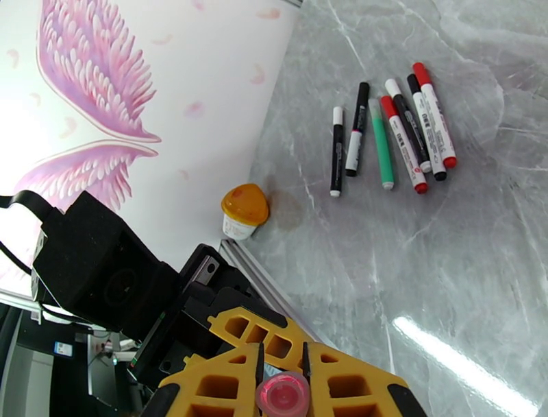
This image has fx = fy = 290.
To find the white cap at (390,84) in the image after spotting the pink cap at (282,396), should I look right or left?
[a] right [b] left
a
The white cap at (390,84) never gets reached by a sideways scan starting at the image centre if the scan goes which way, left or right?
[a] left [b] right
a
